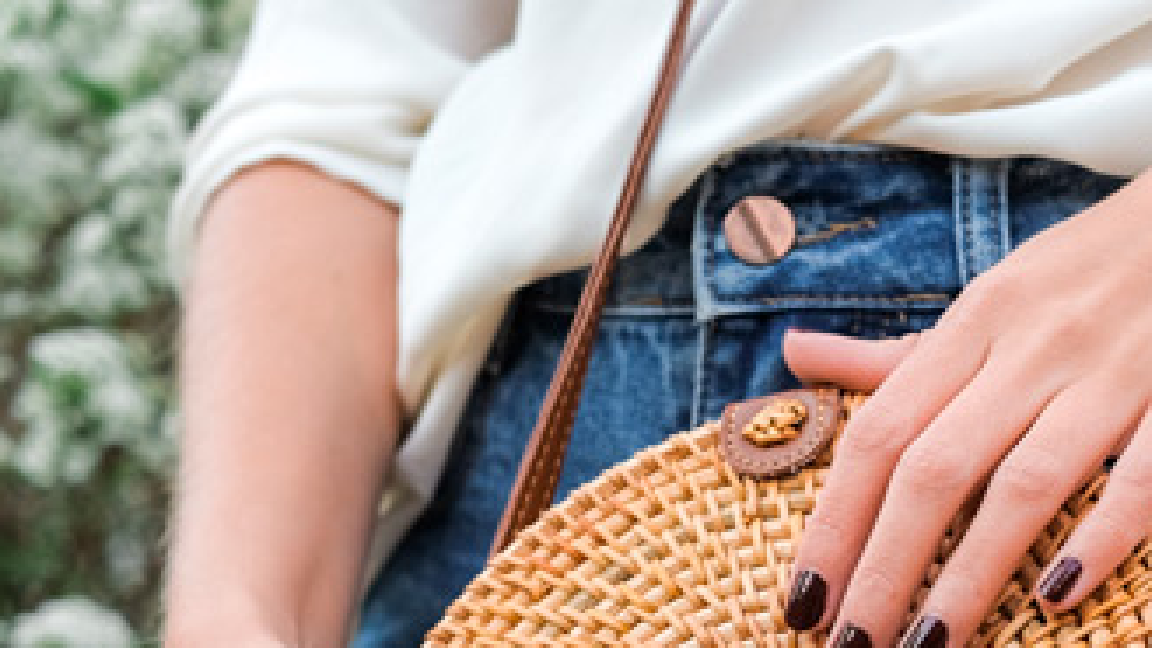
Operator: Order the spot at pixel (211, 306) and the belt loop by distance to the camera: which is closest?
Robot: The belt loop.
Operator: Order the spot at pixel (271, 415) and the spot at pixel (1052, 425) by distance to the camera: which is closest?
Robot: The spot at pixel (1052, 425).
Operator: What's the camera depth reading for the spot at pixel (362, 271)?
Robot: Around 85 cm.
Operator: distance the spot at pixel (271, 415) and the belt loop located at (982, 215)
Robot: Around 21 cm.
